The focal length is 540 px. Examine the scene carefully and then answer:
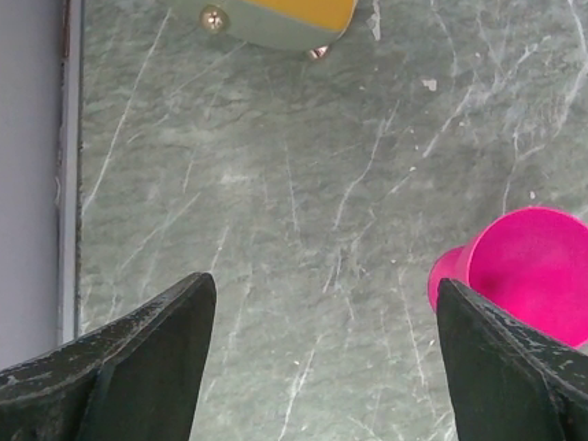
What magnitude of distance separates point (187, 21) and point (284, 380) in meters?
0.34

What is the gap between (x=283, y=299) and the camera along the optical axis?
1.522ft

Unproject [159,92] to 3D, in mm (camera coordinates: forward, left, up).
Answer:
(504, 123, 119)

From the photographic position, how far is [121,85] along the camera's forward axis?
508 mm

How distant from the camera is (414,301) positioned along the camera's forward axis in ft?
1.49

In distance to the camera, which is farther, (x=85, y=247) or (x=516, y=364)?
(x=85, y=247)

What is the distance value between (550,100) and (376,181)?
0.18m

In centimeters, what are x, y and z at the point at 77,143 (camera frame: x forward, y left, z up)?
(50.5, 19.8, 7.1)

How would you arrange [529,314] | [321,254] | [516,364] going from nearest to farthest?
[516,364] → [529,314] → [321,254]

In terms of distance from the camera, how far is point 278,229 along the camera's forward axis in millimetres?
474

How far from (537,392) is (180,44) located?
0.49 m

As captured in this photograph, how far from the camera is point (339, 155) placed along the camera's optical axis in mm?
481

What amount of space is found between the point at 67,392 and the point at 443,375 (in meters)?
0.41

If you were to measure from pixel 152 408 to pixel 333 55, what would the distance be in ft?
1.43

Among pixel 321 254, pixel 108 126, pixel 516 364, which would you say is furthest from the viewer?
pixel 108 126

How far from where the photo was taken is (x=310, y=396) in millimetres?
449

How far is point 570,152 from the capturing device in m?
0.46

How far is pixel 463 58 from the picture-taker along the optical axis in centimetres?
48.6

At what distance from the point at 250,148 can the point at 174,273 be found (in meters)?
0.13

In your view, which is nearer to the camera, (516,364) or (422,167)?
(516,364)

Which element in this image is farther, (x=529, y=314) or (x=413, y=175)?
(x=413, y=175)

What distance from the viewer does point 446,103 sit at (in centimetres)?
48.1

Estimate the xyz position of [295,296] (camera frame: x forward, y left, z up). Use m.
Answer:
(0.464, -0.002, -0.065)
